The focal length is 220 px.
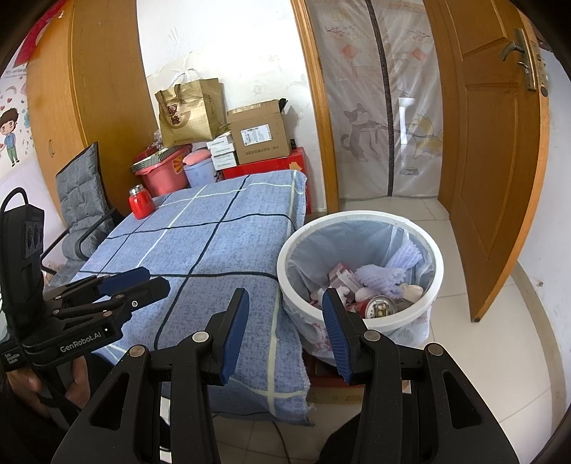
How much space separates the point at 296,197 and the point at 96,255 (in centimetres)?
61.0

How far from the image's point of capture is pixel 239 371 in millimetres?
204

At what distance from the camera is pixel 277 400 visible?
19.9cm

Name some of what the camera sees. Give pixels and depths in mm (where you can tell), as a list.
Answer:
- bin (392, 322): 197 mm
- open door (493, 161)

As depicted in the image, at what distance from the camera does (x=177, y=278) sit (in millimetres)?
326

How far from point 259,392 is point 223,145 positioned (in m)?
0.967

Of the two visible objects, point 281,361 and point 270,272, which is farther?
point 270,272

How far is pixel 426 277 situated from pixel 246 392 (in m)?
0.285

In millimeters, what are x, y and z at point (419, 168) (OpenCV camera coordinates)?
(913, -483, 1225)

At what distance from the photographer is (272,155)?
942mm

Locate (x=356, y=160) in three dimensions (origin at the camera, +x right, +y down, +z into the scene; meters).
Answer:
(0.472, -0.517, 1.307)

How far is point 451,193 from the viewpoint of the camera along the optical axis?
1058 mm

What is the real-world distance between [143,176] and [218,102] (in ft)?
1.754

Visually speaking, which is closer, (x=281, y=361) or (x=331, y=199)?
(x=281, y=361)

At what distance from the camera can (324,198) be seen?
1.200 m

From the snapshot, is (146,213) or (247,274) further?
(146,213)

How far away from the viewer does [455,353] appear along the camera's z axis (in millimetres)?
515

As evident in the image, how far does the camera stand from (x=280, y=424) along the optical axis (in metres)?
0.494
